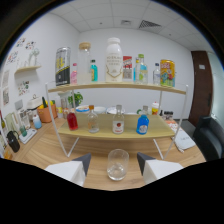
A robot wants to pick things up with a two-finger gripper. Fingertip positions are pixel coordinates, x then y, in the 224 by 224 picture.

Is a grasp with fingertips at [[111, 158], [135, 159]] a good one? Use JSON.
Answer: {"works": false, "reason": "finger_hits_object"}

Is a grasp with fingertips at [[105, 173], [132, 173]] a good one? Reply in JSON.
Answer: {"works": false, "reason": "slips"}

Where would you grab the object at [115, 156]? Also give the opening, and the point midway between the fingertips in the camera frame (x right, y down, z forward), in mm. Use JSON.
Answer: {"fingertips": [[104, 161], [131, 162]], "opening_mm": 83, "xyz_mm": [18, 155, 241]}

